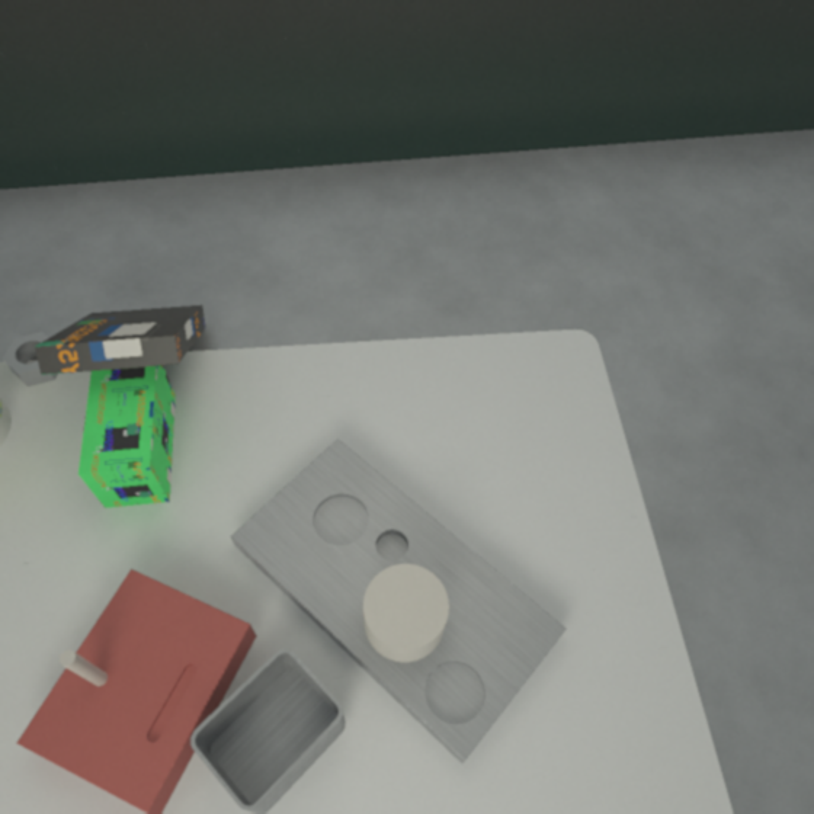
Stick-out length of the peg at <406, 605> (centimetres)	3
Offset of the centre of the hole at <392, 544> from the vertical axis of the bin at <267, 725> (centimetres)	12
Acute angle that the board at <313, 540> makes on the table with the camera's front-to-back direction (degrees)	51
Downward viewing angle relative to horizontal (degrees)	58
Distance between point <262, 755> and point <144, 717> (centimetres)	7
